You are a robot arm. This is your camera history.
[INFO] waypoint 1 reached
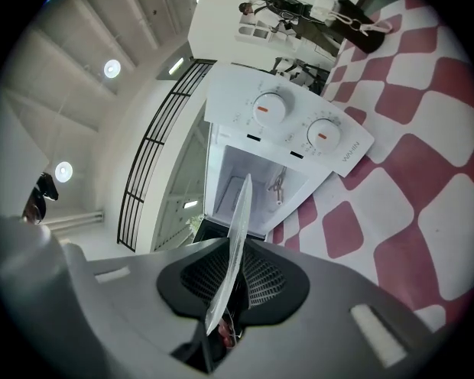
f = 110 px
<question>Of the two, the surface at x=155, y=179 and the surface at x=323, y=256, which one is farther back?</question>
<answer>the surface at x=155, y=179</answer>
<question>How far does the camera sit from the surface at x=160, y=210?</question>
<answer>2.30 m</answer>
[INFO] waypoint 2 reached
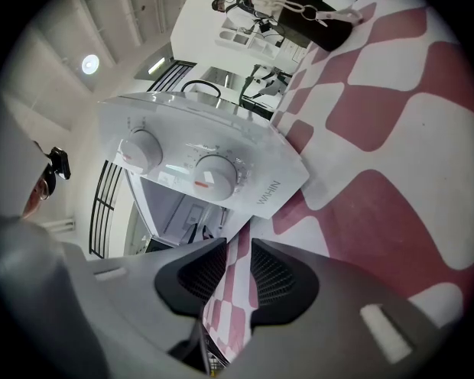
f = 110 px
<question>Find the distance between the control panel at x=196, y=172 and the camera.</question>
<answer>0.08 m</answer>
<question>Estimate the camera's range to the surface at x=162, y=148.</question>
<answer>0.08 m</answer>
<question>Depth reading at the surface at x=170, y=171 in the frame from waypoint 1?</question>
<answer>2.20 m</answer>
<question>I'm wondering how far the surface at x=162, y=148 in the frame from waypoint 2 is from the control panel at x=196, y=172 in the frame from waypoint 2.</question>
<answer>0.04 m</answer>
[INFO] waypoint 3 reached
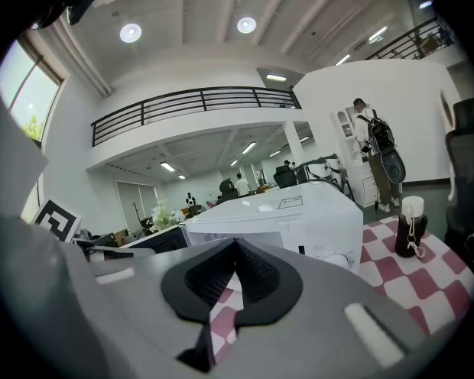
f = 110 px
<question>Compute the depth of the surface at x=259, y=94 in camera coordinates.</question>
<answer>2.58 m</answer>
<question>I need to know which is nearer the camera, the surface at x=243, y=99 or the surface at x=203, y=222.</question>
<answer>the surface at x=203, y=222</answer>
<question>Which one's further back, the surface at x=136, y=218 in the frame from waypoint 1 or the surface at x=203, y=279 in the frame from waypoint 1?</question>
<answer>the surface at x=136, y=218 in the frame from waypoint 1</answer>
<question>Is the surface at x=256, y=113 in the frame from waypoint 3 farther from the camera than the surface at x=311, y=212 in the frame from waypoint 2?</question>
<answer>yes</answer>
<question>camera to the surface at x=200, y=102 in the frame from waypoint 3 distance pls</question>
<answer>2.21 m</answer>
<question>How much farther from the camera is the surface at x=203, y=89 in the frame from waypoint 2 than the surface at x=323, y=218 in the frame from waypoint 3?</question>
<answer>2.07 m</answer>
